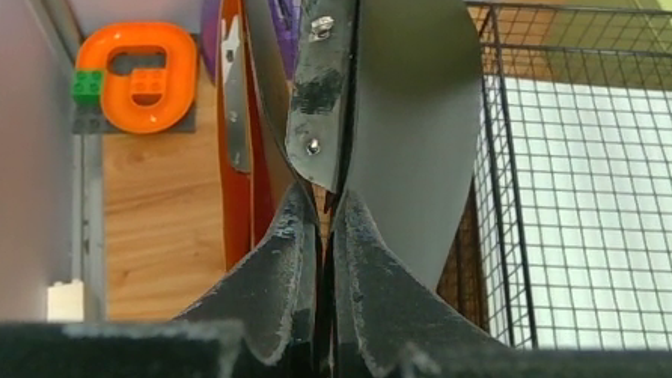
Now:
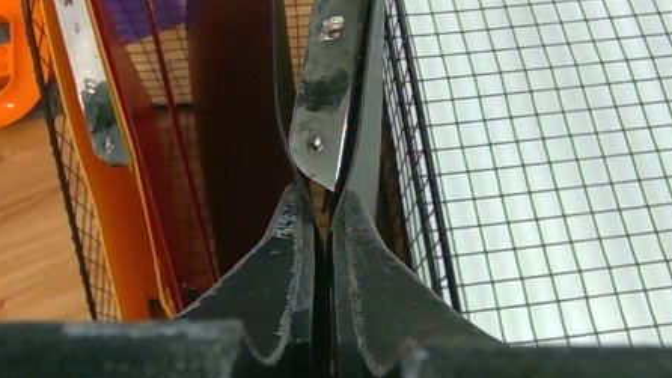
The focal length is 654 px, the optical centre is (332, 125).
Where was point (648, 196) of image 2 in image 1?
[670, 266]
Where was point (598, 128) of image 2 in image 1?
[640, 210]
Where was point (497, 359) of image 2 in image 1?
on the gripper
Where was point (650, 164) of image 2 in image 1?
out of view
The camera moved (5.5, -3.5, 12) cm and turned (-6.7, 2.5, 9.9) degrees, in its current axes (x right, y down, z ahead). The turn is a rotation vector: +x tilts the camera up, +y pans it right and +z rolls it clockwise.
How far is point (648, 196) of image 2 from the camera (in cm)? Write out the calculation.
Same point in image 1: (670, 266)
Lens distortion: small
Without the rotation = (670, 266) rotated by (6.7, -2.5, -9.9) degrees = (643, 130)
Shift in y = 130 - 196 = -66 px
Pixels from centre = 130 - 125 = 5 px
Depth = (focal length · move down - pixels from centre · move ahead) / shift = (654 · (-3.5) - 5 · 12) / (-66) = (-2289 - 60) / (-66) = -2349 / (-66) = 35.6 cm
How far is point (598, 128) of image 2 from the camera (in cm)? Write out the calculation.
Same point in image 1: (640, 210)
Lens distortion: small
Without the rotation = (640, 210) rotated by (6.7, -2.5, -9.9) degrees = (608, 82)
Shift in y = 82 - 128 = -46 px
Pixels from centre = 82 - 125 = -43 px
Depth = (focal length · move down - pixels from centre · move ahead) / shift = (654 · (-3.5) - (-43) · 12) / (-46) = (-2289 - (-516)) / (-46) = -1773 / (-46) = 38.5 cm
